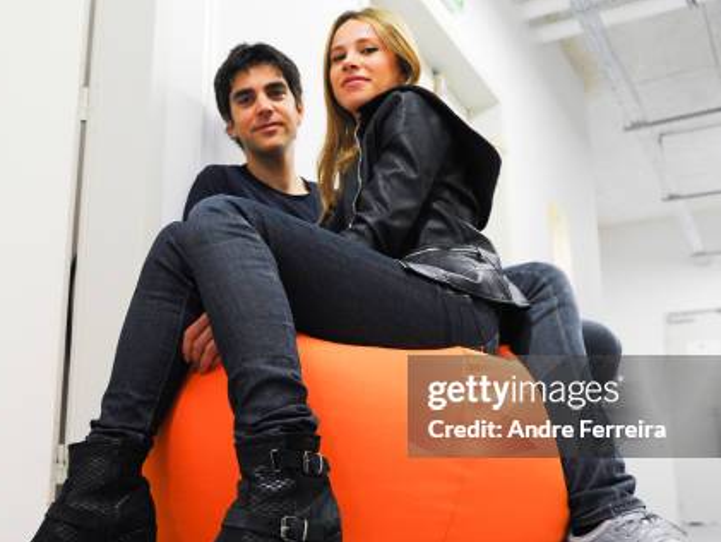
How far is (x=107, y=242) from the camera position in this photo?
1.88 m

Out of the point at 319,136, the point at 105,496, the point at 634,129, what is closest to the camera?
the point at 105,496

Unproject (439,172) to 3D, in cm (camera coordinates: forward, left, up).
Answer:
(155, -15, 18)

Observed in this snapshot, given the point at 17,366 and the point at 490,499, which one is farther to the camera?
the point at 17,366

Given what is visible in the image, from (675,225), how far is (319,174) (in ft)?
27.0

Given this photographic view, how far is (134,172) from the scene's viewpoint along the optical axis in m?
1.88

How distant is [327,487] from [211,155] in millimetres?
1187

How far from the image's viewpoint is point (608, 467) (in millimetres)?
1478

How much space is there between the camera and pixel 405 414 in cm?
130

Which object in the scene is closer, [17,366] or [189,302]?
[189,302]

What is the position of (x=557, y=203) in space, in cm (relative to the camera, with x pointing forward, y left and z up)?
(531, -126, 43)

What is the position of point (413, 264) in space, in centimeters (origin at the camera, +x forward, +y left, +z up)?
(138, -9, 1)

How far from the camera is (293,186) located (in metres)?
2.18

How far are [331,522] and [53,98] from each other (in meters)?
1.43

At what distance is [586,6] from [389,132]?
12.3ft

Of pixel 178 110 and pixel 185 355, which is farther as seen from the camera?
pixel 178 110

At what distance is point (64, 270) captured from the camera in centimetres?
193

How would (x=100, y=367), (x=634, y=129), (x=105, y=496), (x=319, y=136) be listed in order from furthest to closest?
1. (x=634, y=129)
2. (x=319, y=136)
3. (x=100, y=367)
4. (x=105, y=496)

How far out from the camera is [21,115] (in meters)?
2.05

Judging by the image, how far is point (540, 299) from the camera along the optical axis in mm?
1591

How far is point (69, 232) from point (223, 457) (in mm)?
914

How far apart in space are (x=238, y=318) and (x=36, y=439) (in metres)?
1.00

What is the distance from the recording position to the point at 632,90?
6.02 m
